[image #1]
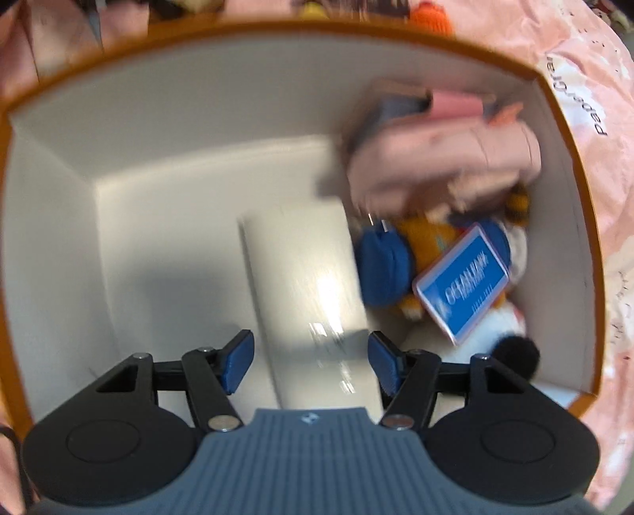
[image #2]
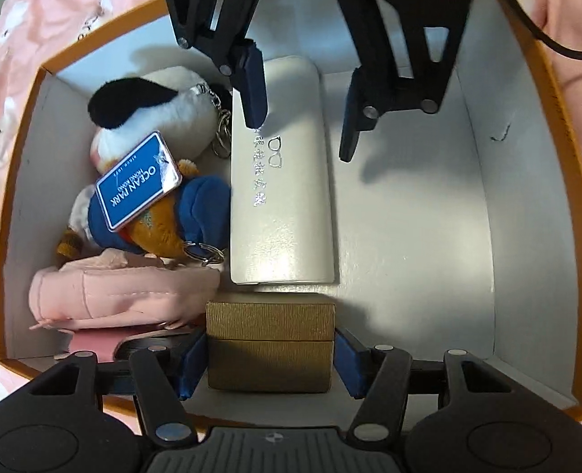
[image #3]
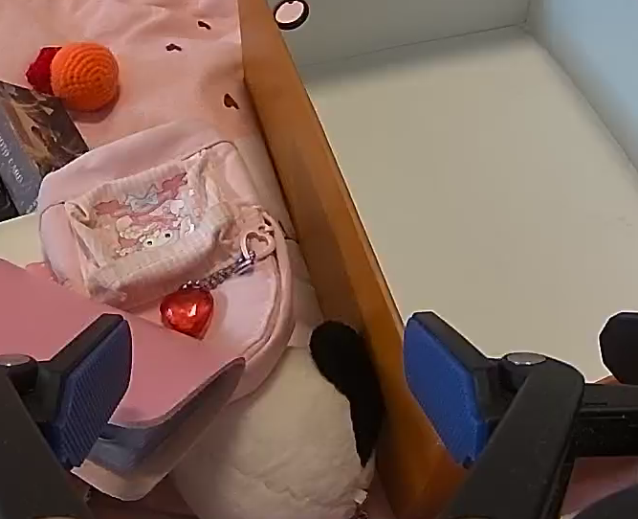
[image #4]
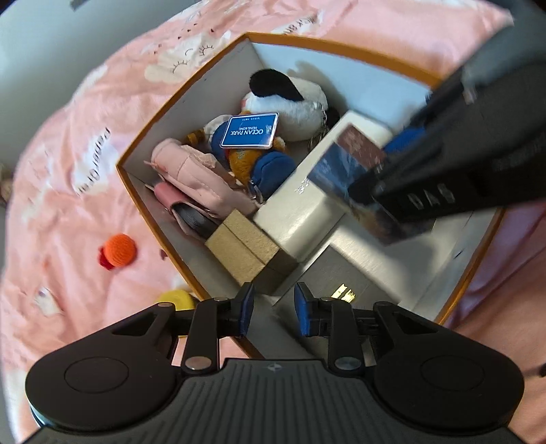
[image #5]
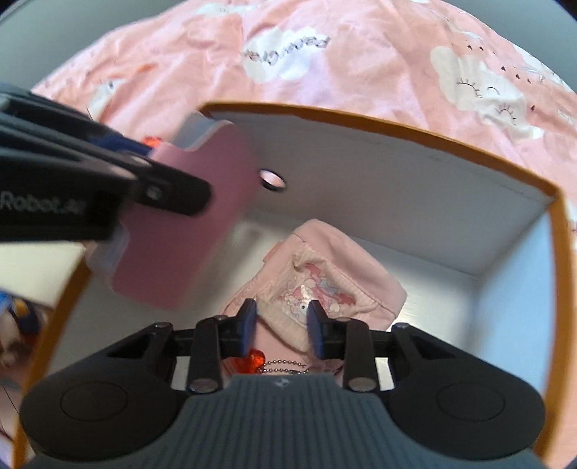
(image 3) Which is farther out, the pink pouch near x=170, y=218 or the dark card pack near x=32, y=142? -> the dark card pack
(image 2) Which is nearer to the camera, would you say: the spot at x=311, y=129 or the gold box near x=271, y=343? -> the gold box near x=271, y=343
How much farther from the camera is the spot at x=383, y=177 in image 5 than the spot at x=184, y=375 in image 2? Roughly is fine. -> 0.06 meters
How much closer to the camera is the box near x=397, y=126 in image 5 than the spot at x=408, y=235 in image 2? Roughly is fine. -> 0.05 meters
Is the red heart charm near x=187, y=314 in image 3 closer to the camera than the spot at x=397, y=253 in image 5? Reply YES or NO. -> NO
